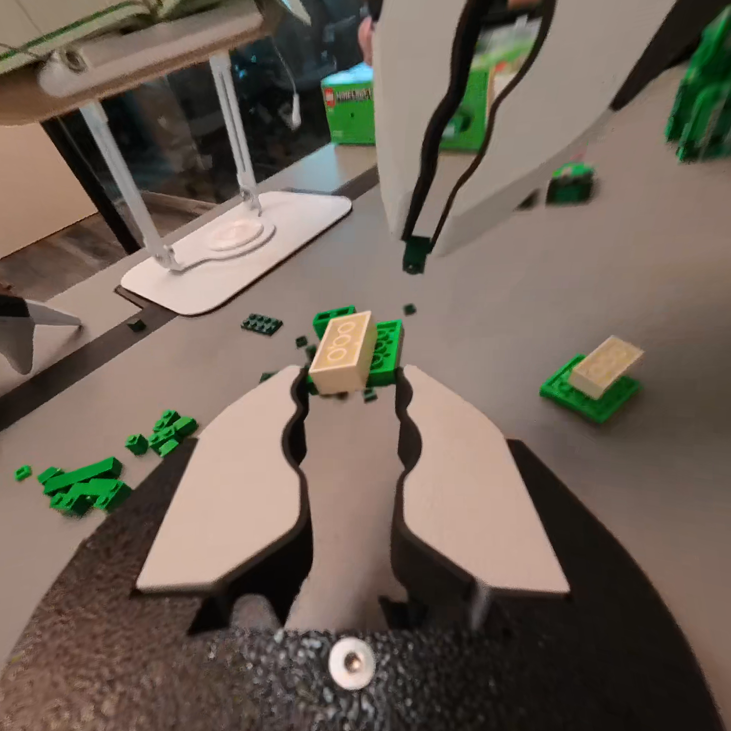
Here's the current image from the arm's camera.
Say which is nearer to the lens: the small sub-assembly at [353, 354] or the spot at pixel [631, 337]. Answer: Going with the small sub-assembly at [353, 354].
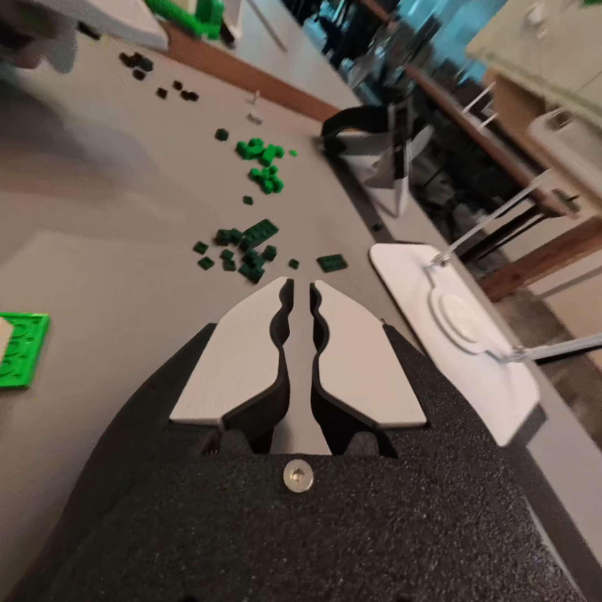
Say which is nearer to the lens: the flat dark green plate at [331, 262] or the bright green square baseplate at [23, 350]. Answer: Going with the bright green square baseplate.
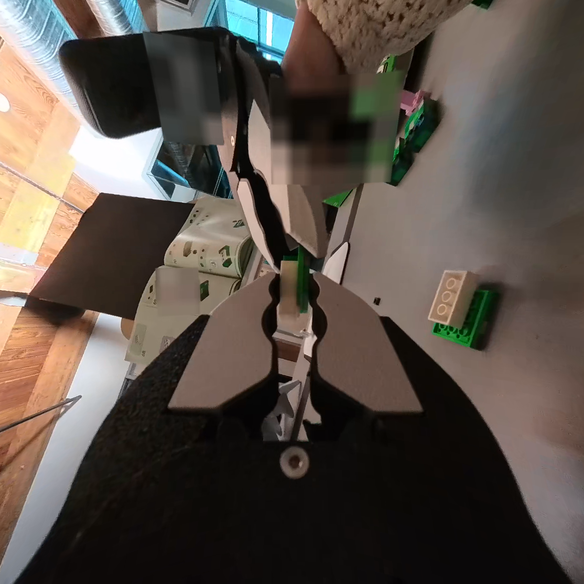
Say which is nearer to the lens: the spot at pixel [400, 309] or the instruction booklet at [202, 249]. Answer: Going with the spot at pixel [400, 309].
